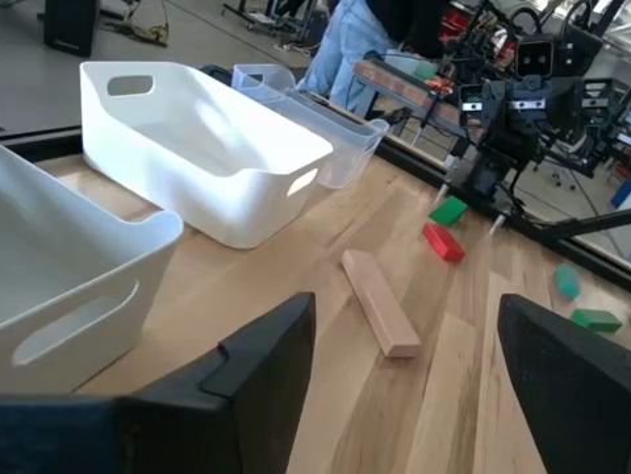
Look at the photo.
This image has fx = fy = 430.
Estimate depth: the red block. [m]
0.512
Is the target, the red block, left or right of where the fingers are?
right
